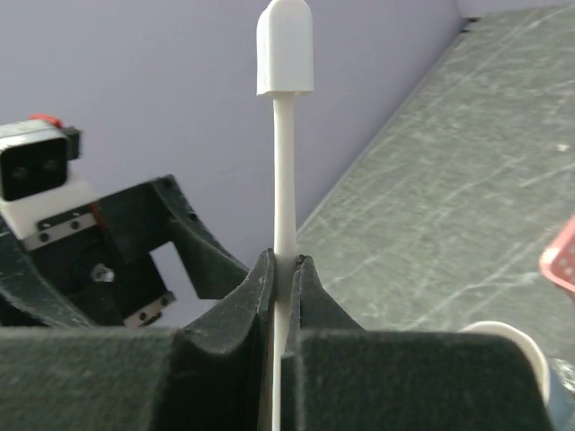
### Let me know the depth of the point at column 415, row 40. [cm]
78.7 cm

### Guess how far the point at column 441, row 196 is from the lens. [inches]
22.2 in

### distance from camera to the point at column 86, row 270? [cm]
26.6 cm

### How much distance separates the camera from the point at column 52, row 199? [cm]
26.0 cm

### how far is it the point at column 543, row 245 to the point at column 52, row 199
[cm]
47.2 cm

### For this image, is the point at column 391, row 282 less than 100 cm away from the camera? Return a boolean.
True

